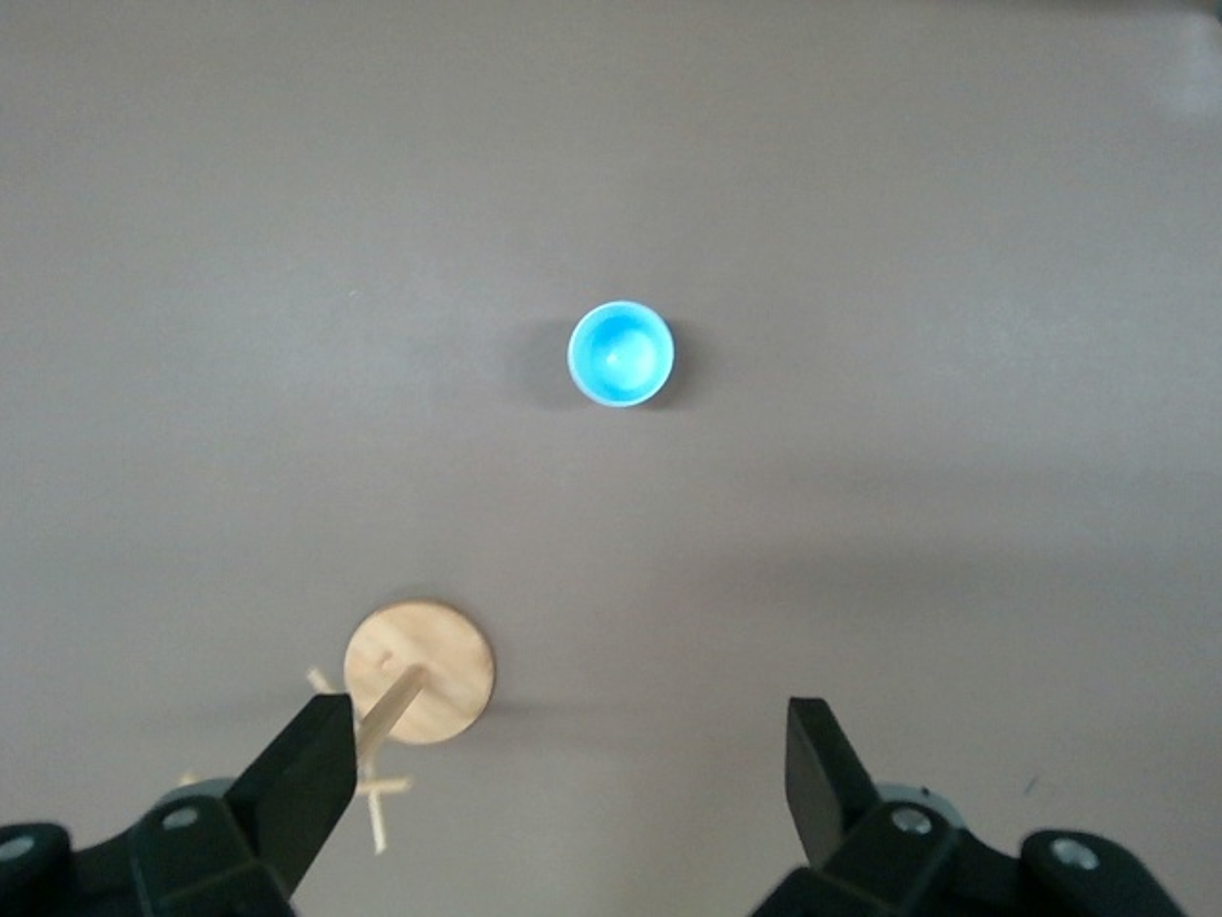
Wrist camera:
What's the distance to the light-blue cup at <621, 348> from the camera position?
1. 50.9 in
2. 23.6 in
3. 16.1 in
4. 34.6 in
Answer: 2
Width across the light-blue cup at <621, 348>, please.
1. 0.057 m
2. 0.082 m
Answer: 2
